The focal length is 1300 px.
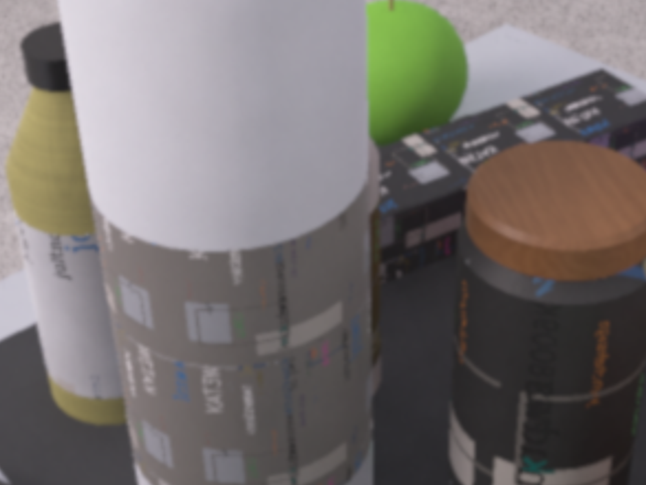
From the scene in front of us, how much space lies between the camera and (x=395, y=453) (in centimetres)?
52.1

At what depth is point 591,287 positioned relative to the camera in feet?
1.276

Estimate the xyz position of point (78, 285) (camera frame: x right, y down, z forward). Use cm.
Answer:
(-9.4, 1.6, 49.4)

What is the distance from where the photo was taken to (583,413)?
0.415m

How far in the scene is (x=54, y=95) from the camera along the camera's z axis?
463 millimetres

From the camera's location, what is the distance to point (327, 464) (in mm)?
440

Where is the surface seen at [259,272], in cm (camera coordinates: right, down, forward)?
(-1.9, 0.9, 38.0)

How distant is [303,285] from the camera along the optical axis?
389 mm

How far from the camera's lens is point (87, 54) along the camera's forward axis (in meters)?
0.351

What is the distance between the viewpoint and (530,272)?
388 mm

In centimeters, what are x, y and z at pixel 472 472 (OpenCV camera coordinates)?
(5.1, 7.9, 44.9)

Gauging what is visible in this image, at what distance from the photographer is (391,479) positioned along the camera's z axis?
1.673 ft
